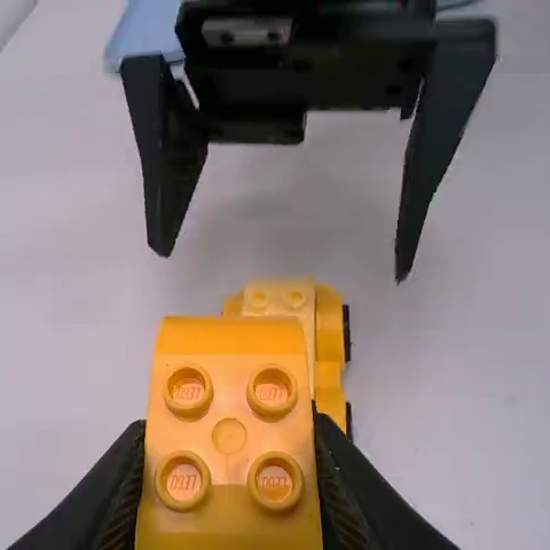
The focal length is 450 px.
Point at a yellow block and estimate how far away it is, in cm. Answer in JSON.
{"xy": [229, 464], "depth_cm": 7.9}
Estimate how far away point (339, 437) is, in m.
0.08
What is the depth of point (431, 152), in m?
0.15
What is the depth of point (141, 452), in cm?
8.0
